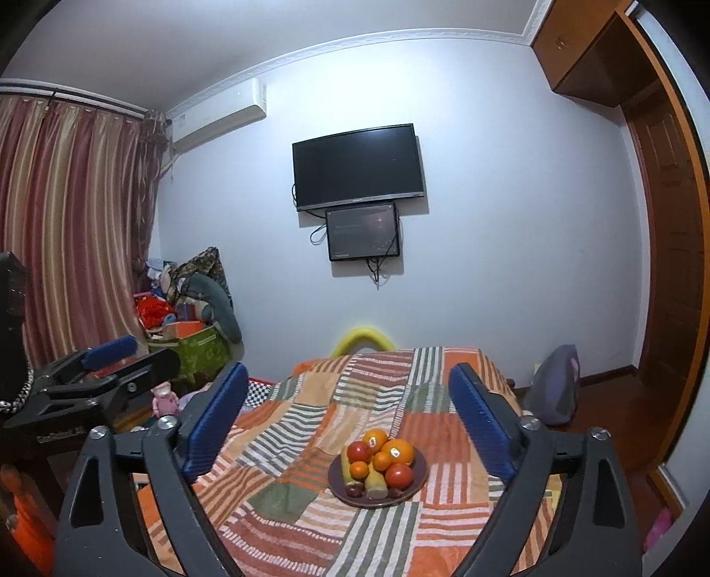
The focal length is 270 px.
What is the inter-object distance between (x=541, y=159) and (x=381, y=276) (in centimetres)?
125.1

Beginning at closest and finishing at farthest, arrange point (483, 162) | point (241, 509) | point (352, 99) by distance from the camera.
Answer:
point (241, 509), point (483, 162), point (352, 99)

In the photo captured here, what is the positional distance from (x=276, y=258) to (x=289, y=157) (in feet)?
2.164

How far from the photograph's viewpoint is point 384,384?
0.775 meters

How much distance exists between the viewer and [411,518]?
323 mm

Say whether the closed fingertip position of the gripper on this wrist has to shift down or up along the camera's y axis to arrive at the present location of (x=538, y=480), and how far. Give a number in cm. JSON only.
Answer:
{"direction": "down", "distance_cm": 2.1}

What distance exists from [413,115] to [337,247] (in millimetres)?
922

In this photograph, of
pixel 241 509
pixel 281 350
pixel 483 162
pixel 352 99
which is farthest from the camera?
pixel 281 350

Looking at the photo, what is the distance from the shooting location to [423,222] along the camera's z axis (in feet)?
4.736

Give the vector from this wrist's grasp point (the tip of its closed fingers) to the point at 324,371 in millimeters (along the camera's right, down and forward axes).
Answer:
(-73, 206, 712)

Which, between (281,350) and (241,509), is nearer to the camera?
(241,509)

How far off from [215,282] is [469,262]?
1.601m

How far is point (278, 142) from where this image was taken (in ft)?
5.107

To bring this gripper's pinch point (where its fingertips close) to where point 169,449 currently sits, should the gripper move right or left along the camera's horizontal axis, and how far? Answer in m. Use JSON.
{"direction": "left", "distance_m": 0.065}

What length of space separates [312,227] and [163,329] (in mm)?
1145

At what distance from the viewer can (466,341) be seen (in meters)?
1.490

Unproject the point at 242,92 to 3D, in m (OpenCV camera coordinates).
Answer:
(-0.720, -1.385, 1.406)

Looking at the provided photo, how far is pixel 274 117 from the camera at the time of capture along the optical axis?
5.026 feet

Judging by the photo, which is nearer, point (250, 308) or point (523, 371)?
point (523, 371)

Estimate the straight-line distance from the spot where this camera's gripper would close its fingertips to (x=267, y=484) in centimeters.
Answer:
48.3

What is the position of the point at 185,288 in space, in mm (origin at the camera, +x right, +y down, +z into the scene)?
(-1101, -39, 1647)

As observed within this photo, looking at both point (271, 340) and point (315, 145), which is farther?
point (271, 340)

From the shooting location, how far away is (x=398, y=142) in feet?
4.360

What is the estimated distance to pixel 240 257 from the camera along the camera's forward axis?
174.6 cm

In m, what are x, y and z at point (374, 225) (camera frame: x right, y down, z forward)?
(0.146, -0.369, 1.433)

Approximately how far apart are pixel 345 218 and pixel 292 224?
1.206ft

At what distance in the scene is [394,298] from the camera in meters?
1.552
